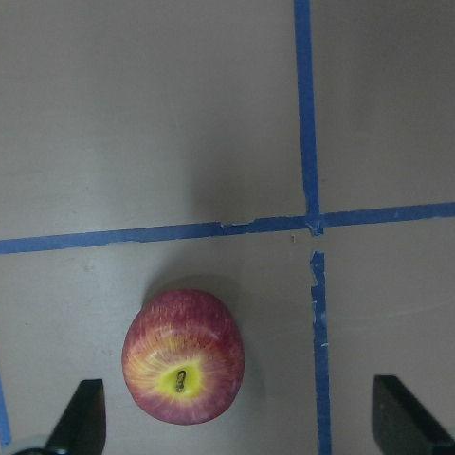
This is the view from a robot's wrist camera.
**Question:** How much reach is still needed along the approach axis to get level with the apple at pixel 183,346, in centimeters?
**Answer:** The apple at pixel 183,346: 8.9 centimeters.

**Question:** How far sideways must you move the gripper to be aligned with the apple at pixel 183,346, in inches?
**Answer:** 0.9 inches left, more or less.

